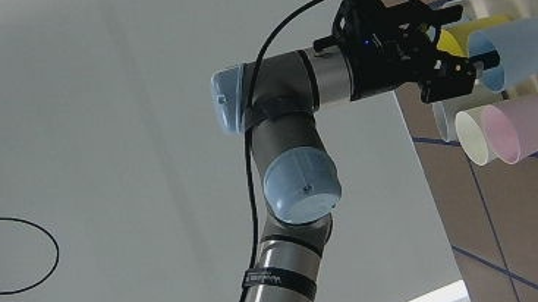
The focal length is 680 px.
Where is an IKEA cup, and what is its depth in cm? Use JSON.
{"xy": [528, 46], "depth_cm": 75.3}
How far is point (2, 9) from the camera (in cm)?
250.7
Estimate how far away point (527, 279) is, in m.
1.12
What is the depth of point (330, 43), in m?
0.76
